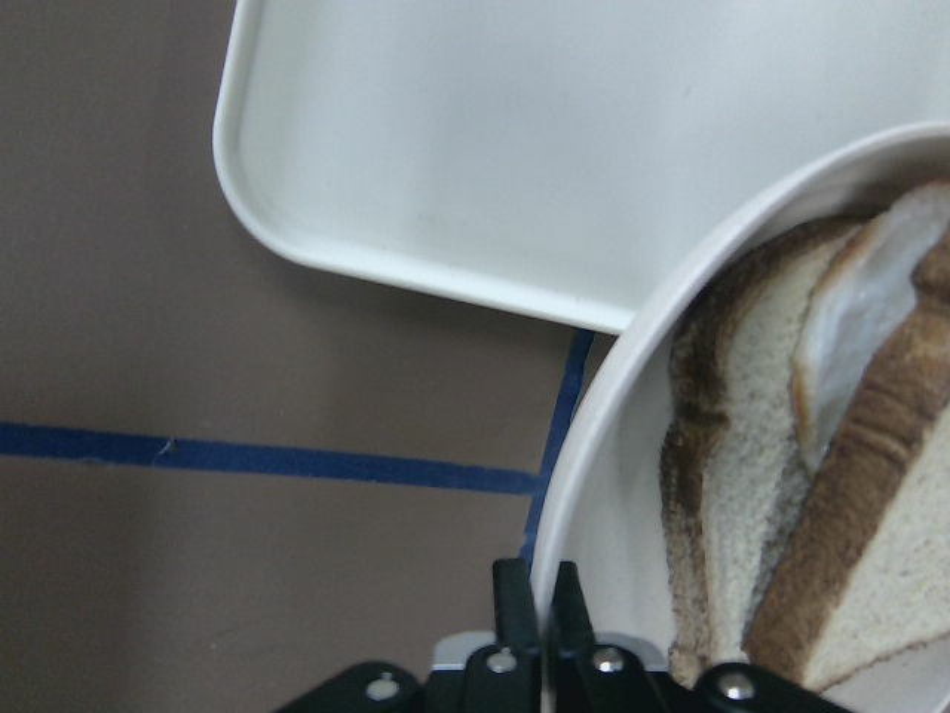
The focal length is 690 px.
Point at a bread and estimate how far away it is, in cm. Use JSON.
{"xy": [731, 438], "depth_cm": 16.0}
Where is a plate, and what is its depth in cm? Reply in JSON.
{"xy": [601, 523], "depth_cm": 17.1}
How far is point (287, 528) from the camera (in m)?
0.238
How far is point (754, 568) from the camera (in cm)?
17.0
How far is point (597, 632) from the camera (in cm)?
17.5
